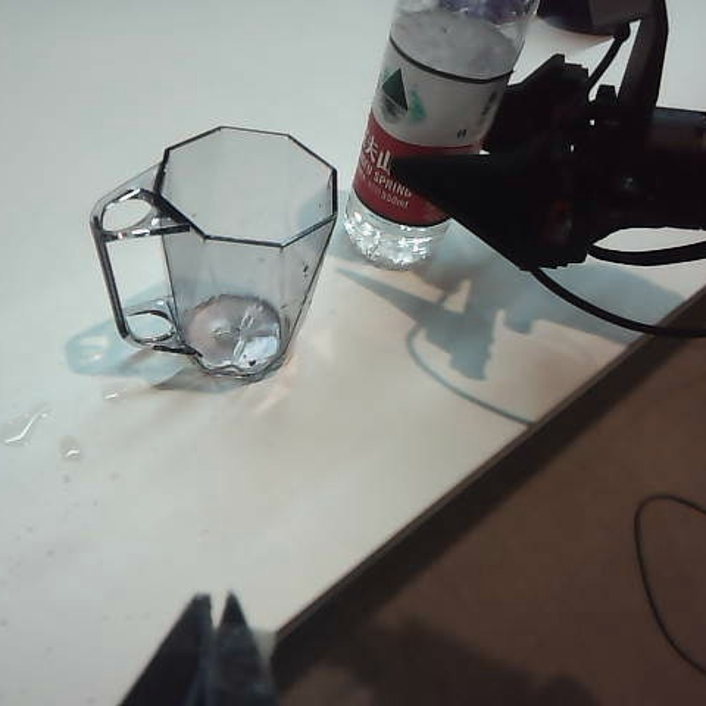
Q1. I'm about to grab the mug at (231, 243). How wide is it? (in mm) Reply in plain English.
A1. A gripper closing on the mug at (231, 243) needs an opening of about 101 millimetres.

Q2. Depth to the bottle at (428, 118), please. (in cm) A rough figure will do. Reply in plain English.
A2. The distance from the camera to the bottle at (428, 118) is 33 centimetres.

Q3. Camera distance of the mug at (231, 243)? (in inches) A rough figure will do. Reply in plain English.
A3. The z-distance from the camera to the mug at (231, 243) is 10 inches.

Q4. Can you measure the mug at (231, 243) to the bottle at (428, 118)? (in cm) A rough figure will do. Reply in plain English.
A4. Going straight from the mug at (231, 243) to the bottle at (428, 118) covers 13 centimetres.

